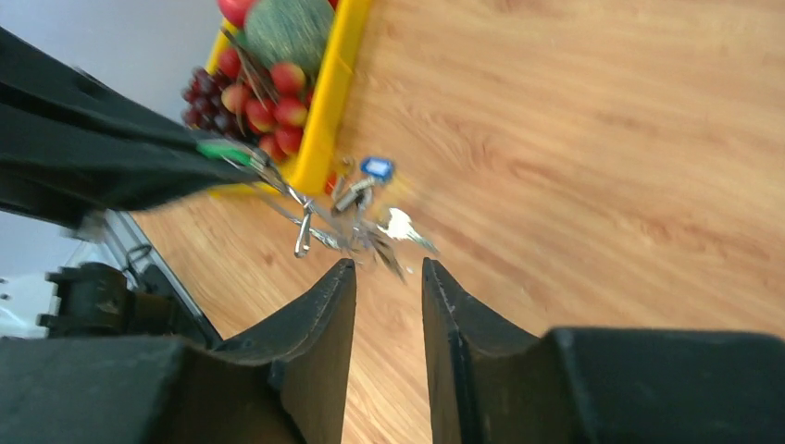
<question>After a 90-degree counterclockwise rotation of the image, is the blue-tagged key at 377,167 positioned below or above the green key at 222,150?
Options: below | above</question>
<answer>above</answer>
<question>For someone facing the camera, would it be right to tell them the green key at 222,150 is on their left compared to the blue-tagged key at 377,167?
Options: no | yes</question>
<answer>no</answer>
